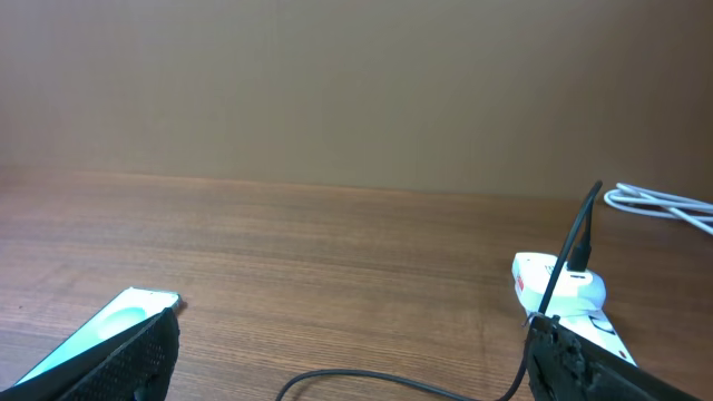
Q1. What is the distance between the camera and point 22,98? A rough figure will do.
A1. Roughly 26 in

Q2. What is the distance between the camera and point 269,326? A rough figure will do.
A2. Roughly 14 in

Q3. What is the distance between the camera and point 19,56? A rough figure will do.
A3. Roughly 25 in

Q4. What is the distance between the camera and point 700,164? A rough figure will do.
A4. Roughly 22 in

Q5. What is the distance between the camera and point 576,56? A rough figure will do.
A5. Roughly 20 in

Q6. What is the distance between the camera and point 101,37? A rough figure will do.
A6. Roughly 24 in

